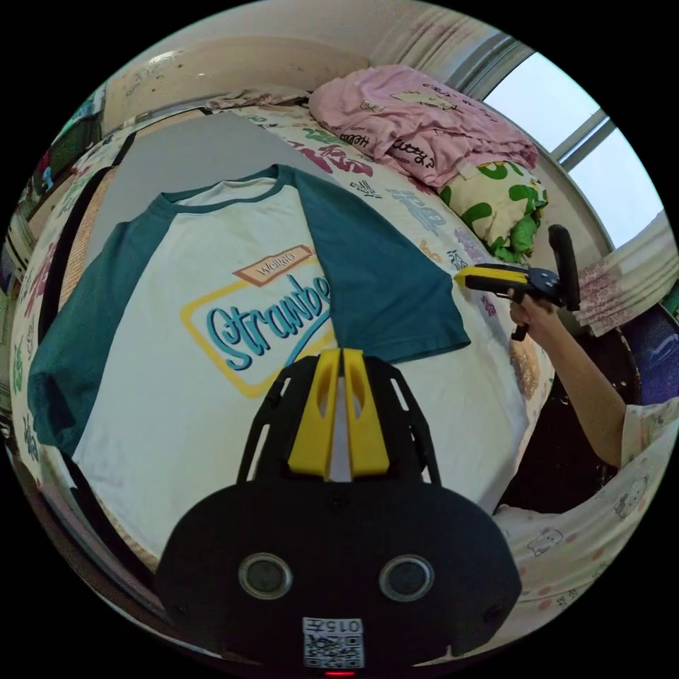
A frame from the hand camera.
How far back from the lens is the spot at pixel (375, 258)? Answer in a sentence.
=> From where the picture was taken, the spot at pixel (375, 258) is about 30.3cm away.
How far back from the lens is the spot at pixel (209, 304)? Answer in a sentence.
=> From where the picture was taken, the spot at pixel (209, 304) is about 19.6cm away.
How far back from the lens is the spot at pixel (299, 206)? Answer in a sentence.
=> From where the picture was taken, the spot at pixel (299, 206) is about 29.4cm away.
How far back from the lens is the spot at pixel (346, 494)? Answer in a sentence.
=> From where the picture was taken, the spot at pixel (346, 494) is about 4.8cm away.
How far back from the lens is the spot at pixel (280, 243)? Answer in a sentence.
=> From where the picture was taken, the spot at pixel (280, 243) is about 25.4cm away.
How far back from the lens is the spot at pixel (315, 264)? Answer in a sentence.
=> From where the picture was taken, the spot at pixel (315, 264) is about 26.1cm away.
